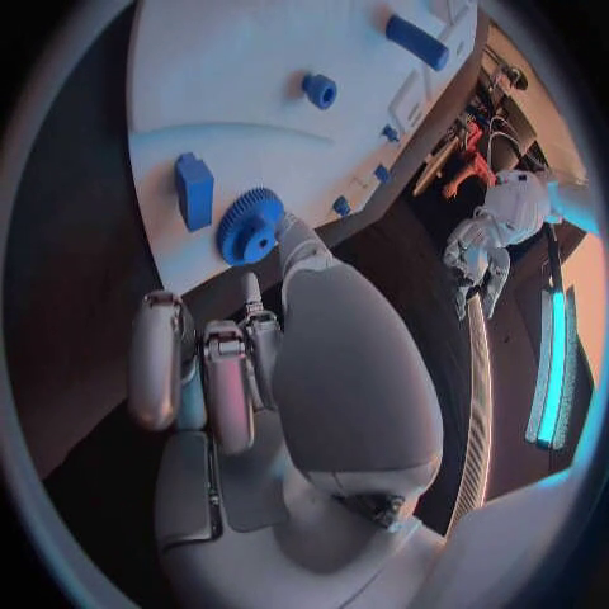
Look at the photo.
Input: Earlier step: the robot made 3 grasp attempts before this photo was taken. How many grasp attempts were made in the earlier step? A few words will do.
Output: 3 grasp attempts
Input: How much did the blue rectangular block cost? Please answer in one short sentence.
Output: The photo can't tell me what the block cost.
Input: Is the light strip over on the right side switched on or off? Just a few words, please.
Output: Switched on, glowing cyan
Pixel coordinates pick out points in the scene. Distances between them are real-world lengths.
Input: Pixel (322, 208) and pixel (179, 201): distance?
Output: 191 millimetres
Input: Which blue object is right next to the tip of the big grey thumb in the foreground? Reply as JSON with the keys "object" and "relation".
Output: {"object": "blue gear", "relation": "next to the thumb tip"}
